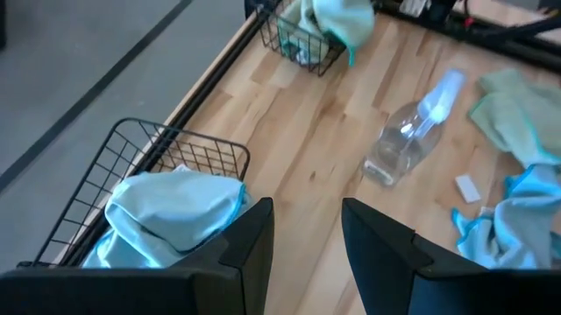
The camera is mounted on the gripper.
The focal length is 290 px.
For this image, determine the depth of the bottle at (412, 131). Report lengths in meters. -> Roughly 0.373 meters
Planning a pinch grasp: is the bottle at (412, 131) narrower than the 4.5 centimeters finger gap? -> No
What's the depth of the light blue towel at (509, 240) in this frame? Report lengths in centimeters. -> Roughly 44.2 centimeters
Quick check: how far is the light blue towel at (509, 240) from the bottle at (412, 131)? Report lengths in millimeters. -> Roughly 257 millimeters
